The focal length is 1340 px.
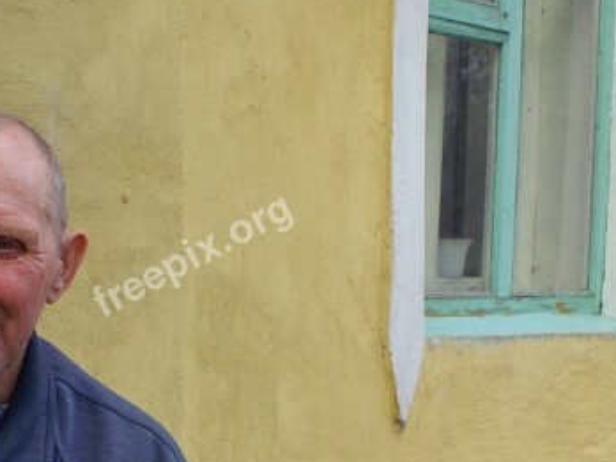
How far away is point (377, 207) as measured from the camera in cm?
323

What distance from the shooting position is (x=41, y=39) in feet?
8.43

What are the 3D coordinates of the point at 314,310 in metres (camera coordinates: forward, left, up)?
(3.10, -0.01, -0.18)

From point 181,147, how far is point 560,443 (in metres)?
1.55

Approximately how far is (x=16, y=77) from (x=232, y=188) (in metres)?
0.59

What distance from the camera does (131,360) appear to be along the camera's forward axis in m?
2.72

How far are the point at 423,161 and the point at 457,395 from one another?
0.60 meters

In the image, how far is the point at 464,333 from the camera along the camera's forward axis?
3483mm

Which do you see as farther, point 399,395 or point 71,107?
point 399,395

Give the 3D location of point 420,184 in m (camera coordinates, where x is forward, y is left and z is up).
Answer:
(3.33, -0.28, 0.11)

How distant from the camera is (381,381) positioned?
3.21 metres

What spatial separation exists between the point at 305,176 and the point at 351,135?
176mm

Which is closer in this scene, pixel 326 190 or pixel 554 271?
pixel 326 190

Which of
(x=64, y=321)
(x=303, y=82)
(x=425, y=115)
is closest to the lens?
(x=64, y=321)

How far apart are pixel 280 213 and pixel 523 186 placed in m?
1.25

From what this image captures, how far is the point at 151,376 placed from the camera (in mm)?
2754

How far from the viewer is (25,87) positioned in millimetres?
2544

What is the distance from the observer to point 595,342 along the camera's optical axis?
12.6ft

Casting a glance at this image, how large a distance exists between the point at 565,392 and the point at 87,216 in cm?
166

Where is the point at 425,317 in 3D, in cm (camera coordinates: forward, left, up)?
(355, -31, -23)

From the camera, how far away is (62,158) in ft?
8.59

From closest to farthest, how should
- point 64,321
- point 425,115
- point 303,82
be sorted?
point 64,321 → point 303,82 → point 425,115

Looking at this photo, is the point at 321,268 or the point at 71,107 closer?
the point at 71,107
